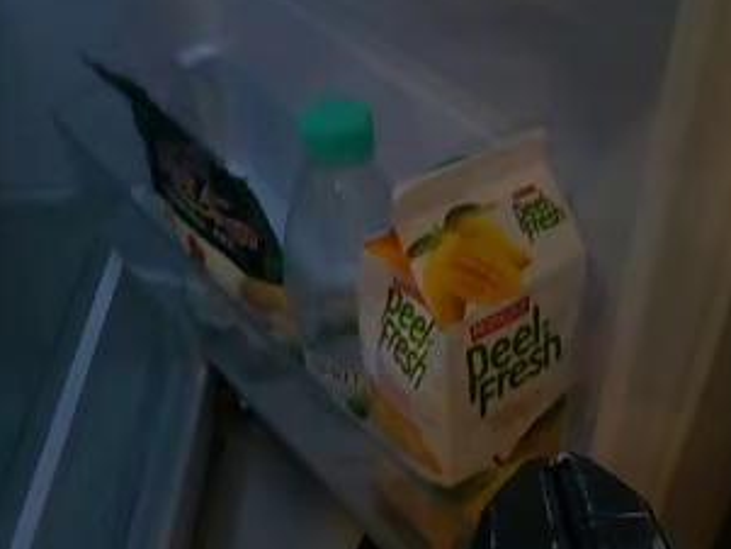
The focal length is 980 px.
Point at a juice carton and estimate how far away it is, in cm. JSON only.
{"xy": [472, 283], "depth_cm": 32.4}
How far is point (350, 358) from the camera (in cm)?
40.6
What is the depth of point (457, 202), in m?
0.32
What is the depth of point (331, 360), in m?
0.42
